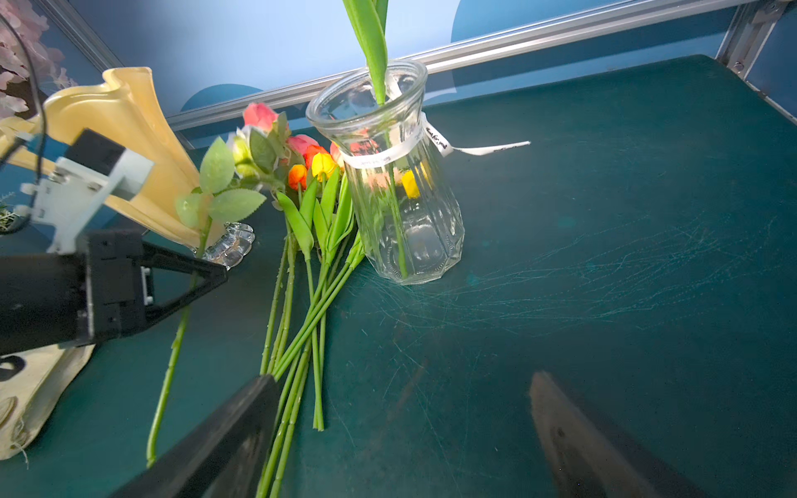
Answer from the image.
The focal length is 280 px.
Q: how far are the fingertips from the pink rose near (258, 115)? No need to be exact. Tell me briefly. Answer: Around 0.36 metres to the pink rose near (258, 115).
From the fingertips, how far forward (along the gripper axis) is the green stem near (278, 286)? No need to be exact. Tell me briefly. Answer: 0.22 metres more.
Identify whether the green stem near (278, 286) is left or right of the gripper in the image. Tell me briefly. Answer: The green stem near (278, 286)? left.
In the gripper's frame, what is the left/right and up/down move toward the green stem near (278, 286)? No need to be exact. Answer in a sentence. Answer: The gripper should go 0.15 metres left and 0.12 metres down.
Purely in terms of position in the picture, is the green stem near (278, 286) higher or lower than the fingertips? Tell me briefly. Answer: The green stem near (278, 286) is higher in the picture.
